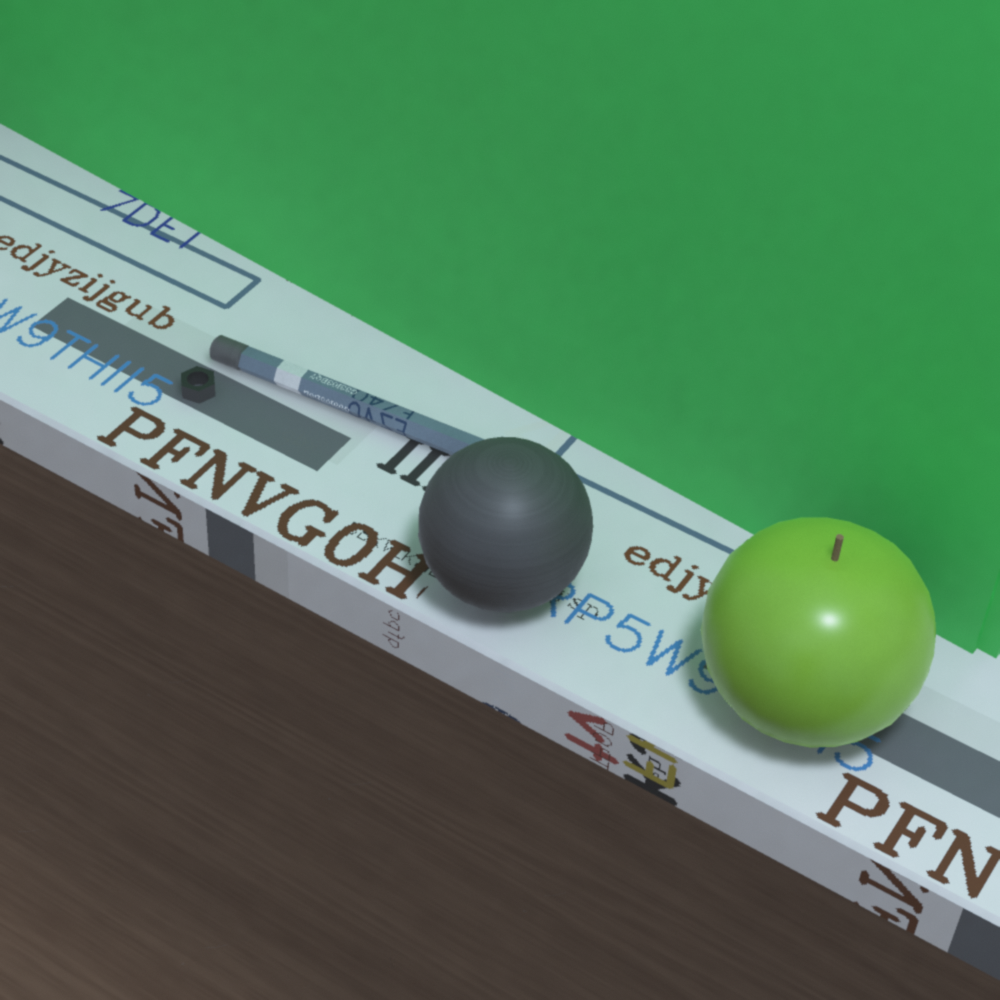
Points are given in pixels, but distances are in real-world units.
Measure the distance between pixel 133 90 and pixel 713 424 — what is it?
286 millimetres

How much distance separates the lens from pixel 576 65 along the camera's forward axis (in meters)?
0.72

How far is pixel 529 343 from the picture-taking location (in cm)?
81.3

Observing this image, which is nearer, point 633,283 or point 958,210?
point 958,210

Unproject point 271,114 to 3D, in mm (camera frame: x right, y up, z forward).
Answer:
(-89, 150, 831)

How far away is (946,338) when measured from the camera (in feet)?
2.25

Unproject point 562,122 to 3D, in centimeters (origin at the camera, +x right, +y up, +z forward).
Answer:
(2.2, 13.0, 73.6)

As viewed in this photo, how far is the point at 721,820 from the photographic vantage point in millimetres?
731

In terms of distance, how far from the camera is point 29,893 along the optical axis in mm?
1441

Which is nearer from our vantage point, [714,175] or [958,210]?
[958,210]

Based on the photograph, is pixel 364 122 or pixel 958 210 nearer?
pixel 958 210

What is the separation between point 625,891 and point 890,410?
80.7cm

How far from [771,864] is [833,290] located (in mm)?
852

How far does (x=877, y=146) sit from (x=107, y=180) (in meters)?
0.39

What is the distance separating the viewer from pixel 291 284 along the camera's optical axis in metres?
0.88

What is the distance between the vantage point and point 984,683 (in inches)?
29.55

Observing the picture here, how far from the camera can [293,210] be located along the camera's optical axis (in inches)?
33.72
